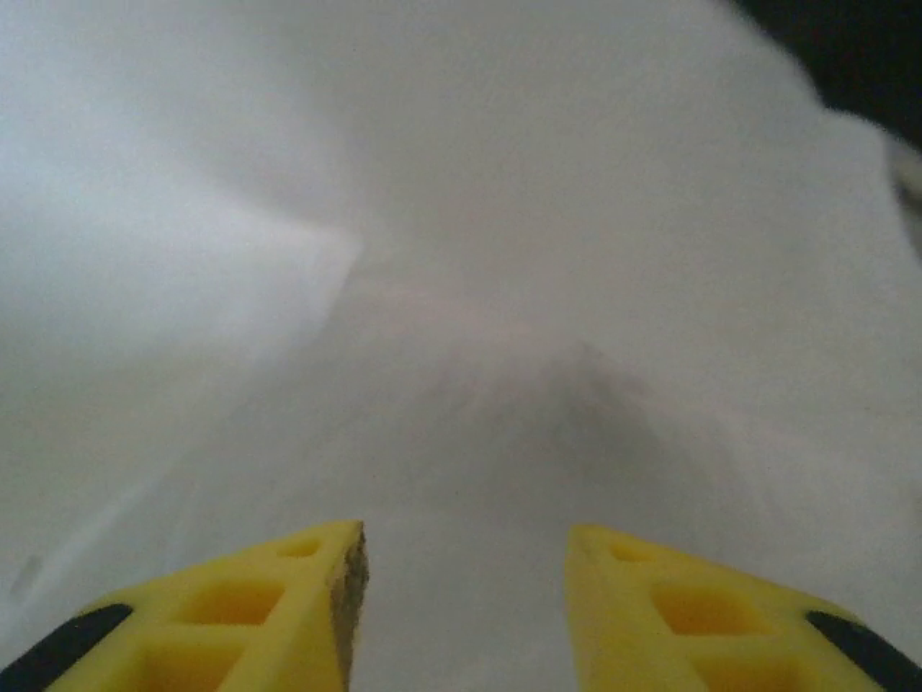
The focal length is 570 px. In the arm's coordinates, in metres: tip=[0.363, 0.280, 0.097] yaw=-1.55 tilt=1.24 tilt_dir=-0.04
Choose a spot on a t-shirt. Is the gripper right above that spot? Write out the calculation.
T-shirt: at (476, 289)
Where the gripper would land: (408, 678)
Error right in the image ≈ 0.020 m
Error up in the image ≈ 0.164 m
Image right, in the arm's axes = (cos(yaw), sin(yaw)) = (cos(-1.55), sin(-1.55)) = (0.021, -1.000)
Image up, in the arm's axes = (-sin(yaw), cos(yaw)) = (1.000, 0.021)
Move = error right · image right + error up · image up = 0.020 · (0.021, -1.000) + 0.164 · (1.000, 0.021) = (0.164, -0.017) m
Goal = tip + move = (0.363, 0.280) + (0.164, -0.017) = (0.527, 0.263) m
Distance to move = √(0.164² + (-0.017)²) = 0.165 m
Lined up (within 0.02 m)? 0.165 ≥ 0.02, so no
